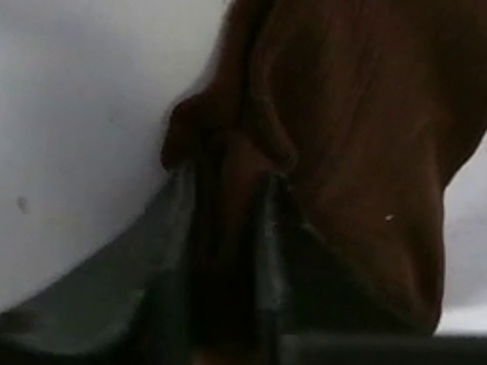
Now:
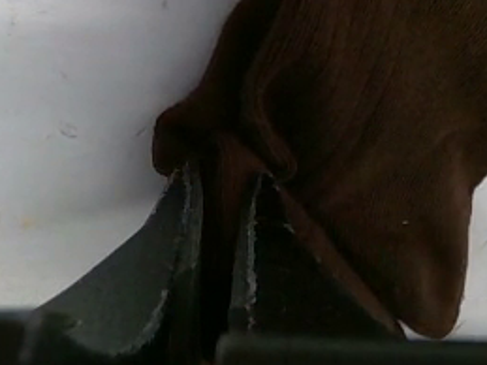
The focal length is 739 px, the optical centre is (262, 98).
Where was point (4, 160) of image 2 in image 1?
[47, 141]
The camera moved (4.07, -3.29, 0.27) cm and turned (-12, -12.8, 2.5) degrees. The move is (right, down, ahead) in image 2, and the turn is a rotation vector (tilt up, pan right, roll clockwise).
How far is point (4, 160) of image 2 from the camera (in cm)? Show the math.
Match in image 1: (47, 141)
Lens distortion: small
With the camera's turn undone = (47, 141) rotated by (12, 12.8, -2.5) degrees = (216, -8)
Shift in x = 216 - 4 = 212 px
Pixels from centre = 216 - 262 = -46 px
Depth = (focal length * move right - pixels from centre * move ahead) / shift = (739 * 4.07 - (-46) * 0.27) / 212 = (3007.73 - (-12.42)) / 212 = 3020.15 / 212 = 14.2 cm
